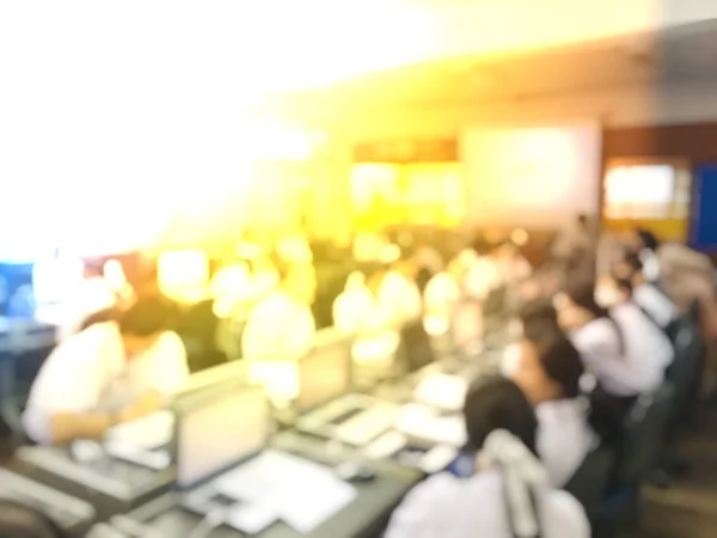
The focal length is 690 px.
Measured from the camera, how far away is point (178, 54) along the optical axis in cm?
335

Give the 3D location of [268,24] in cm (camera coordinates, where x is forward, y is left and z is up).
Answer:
(349, 46, 125)

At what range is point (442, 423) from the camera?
2340 mm

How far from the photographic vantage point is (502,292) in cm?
375

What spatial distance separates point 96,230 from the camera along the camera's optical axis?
3.09 metres

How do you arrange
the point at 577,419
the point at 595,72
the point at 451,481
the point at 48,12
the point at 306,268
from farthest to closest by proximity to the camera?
the point at 306,268 → the point at 595,72 → the point at 48,12 → the point at 577,419 → the point at 451,481

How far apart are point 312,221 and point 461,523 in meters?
2.13

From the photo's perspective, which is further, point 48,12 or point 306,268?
point 306,268

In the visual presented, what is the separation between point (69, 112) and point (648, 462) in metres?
2.46

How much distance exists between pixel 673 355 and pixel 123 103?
2579mm

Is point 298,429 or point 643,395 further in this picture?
point 643,395

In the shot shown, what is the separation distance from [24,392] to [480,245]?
2.10 meters

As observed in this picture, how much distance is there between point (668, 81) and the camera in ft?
9.77

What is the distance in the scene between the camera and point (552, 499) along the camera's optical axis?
144 cm

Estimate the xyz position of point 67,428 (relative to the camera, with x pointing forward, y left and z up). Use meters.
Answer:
(2.06, 0.88, -0.48)

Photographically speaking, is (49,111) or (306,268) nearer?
(49,111)

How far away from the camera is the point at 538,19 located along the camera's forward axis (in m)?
2.87

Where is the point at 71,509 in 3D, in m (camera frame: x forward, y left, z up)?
(1.65, 0.69, -0.58)

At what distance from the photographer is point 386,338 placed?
3213 mm

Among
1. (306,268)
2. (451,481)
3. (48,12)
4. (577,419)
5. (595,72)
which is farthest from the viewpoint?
(306,268)

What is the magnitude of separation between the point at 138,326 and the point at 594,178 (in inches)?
78.0

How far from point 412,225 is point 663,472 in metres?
1.58

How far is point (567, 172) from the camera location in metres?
2.95
